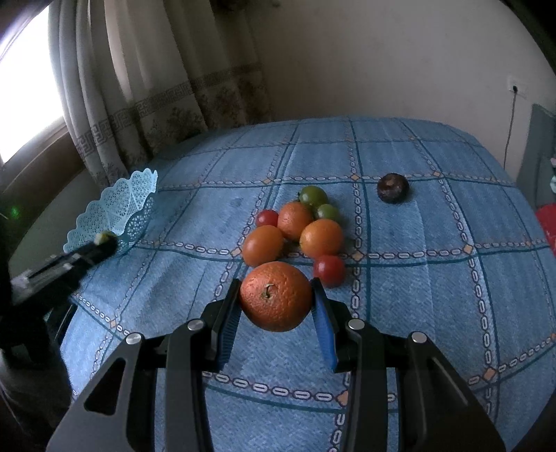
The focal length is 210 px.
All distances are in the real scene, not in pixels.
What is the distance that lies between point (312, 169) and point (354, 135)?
154 mm

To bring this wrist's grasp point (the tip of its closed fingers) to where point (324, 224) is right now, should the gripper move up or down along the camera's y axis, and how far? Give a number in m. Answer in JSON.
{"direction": "up", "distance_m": 0.041}

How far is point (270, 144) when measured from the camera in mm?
399

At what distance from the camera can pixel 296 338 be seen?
0.15 metres

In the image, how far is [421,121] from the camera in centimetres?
38.0

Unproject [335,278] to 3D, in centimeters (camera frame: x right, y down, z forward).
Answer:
(4.9, 4.0, 16.7)

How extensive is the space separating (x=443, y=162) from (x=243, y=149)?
0.37 meters

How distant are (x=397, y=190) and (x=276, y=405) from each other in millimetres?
243

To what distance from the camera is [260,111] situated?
1073 mm

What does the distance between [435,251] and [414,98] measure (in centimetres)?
109.0

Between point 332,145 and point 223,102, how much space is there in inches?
23.21

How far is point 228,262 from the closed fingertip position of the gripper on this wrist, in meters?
0.10

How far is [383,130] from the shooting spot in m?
0.37

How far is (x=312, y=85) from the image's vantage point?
928 mm

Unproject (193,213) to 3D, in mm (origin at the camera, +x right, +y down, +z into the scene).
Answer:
(-119, -23, 292)

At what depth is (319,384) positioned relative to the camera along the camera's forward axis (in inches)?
4.83

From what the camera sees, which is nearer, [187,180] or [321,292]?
[321,292]

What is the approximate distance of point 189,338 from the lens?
6.6cm

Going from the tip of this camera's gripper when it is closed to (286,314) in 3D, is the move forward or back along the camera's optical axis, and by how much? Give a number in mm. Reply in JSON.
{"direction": "back", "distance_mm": 36}

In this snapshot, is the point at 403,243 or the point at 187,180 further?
the point at 187,180

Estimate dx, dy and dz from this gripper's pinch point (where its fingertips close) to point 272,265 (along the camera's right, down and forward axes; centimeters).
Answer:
(-0.3, -1.8, -2.2)

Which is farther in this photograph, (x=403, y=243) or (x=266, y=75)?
(x=266, y=75)

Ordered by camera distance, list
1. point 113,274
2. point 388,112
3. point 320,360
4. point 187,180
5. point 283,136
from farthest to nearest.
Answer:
point 388,112, point 283,136, point 187,180, point 113,274, point 320,360

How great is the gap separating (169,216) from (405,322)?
329mm

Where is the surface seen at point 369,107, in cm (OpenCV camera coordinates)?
(49.6, -64.4, 91.9)

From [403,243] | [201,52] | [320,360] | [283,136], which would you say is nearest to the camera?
[320,360]

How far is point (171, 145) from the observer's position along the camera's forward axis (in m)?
0.55
